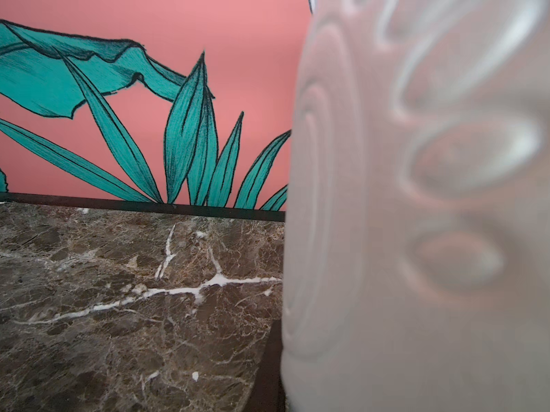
### How far does the camera sit from point (212, 238)? Answer in millimetres. Just the number.
310

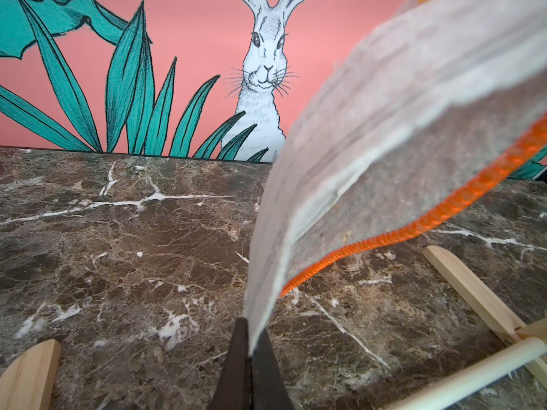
### How far does the camera sit from point (487, 248)? Answer in millimetres. Just the number.
356

